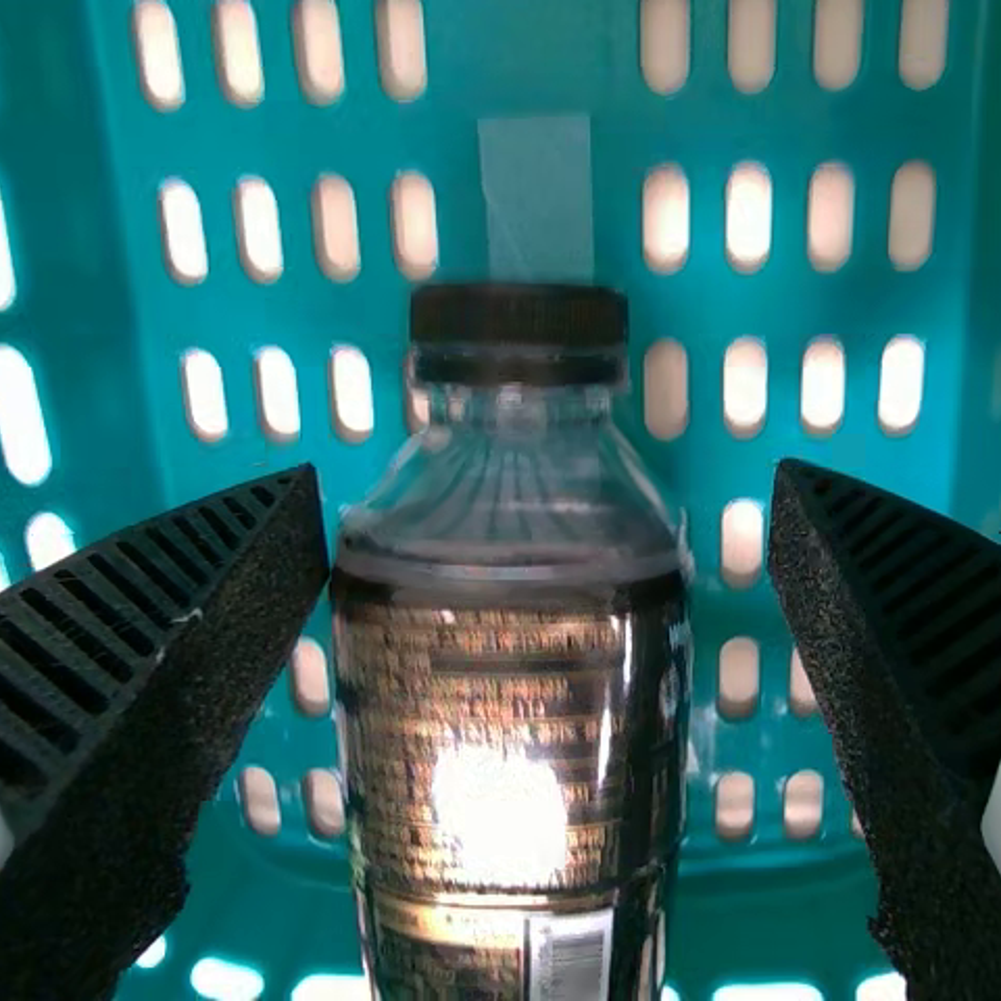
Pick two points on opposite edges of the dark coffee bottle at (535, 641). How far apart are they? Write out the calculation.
Actual span ≈ 6.1 cm
Endpoints: (334, 641), (689, 641)
Span in pixels = 689 − 334 = 355 px
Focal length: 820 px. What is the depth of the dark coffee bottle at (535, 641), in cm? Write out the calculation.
Depth = focal length × actual span / span in pixels = 820 × 6.1 / 355 = 14.1 cm
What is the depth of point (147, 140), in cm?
17.9
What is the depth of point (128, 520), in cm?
18.9
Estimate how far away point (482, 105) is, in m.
0.176
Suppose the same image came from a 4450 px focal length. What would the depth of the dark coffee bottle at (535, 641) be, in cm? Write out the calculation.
Depth = focal length × actual span / span in pixels = 4450 × 6.1 / 355 = 76.5 cm
